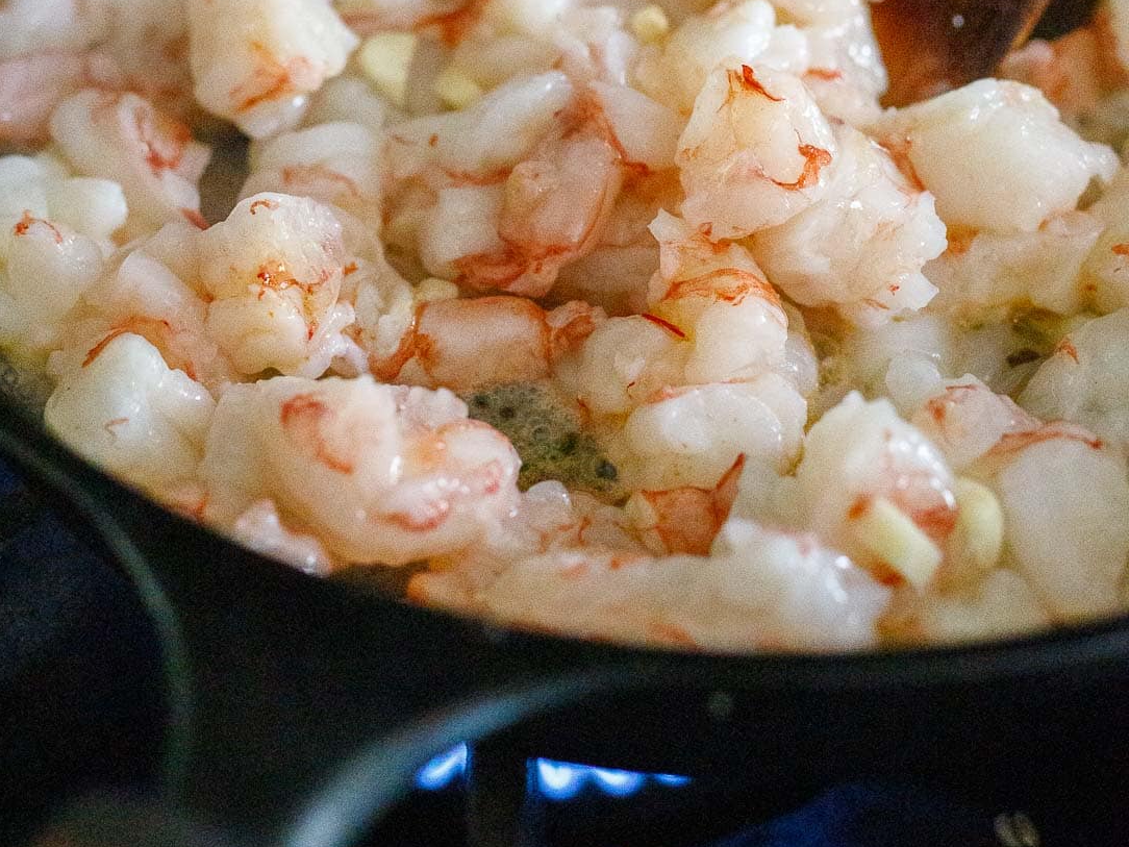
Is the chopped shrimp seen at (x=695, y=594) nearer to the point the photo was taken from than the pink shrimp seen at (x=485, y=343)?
Yep.
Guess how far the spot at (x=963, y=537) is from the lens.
27.9 cm from the camera.
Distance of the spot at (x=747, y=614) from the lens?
Approximately 26.7 cm.
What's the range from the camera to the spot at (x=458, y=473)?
Roughly 28.2 cm from the viewpoint.
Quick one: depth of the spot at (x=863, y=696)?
Depth: 24.8 cm.
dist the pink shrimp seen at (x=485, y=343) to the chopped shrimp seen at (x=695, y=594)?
Somewhere around 5.5 cm.
